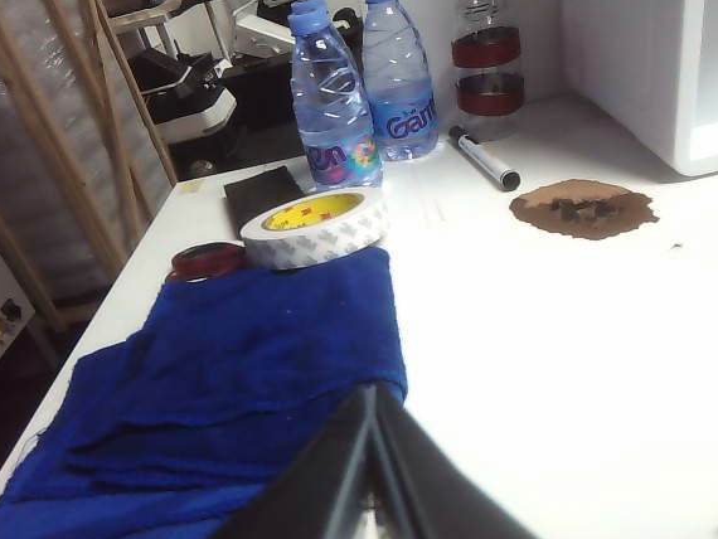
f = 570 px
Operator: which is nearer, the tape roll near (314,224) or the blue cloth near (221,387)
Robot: the blue cloth
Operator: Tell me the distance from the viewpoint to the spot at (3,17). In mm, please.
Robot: approx. 1523 mm
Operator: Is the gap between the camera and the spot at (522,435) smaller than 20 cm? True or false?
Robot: false
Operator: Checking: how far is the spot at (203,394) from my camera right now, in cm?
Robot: approx. 33.1 cm
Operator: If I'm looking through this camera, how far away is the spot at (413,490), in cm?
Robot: approx. 6.6 cm
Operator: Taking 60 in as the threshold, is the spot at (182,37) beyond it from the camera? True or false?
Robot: true
